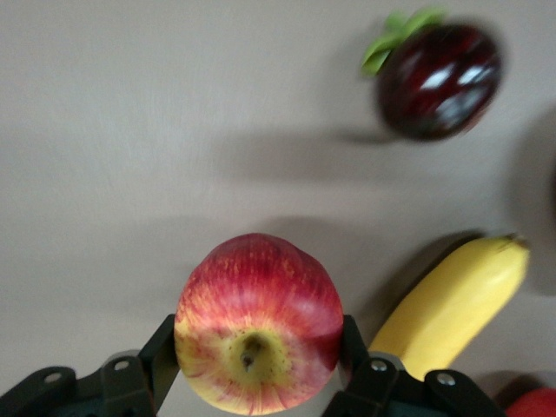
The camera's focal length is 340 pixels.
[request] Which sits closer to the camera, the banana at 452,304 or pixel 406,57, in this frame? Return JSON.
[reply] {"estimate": "pixel 406,57"}
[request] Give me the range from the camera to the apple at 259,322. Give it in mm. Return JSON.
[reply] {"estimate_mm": 127}
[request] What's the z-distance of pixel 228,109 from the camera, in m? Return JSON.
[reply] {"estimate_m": 0.203}
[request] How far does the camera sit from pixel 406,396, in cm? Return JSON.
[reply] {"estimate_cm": 10.3}
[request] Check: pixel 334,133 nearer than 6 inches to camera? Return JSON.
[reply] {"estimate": false}
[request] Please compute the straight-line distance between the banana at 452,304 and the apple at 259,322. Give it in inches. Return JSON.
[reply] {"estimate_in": 4.9}
